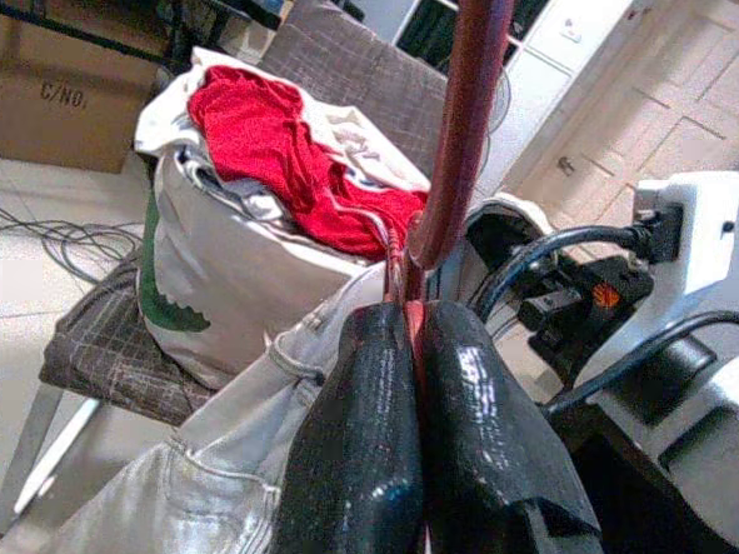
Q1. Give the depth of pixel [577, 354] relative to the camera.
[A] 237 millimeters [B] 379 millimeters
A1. [A]

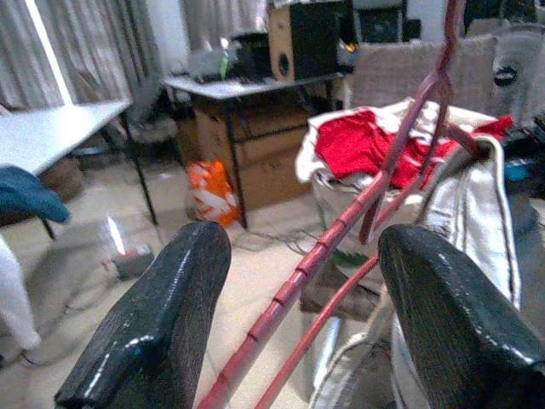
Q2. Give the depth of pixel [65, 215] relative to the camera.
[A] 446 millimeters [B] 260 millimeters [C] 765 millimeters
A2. [C]

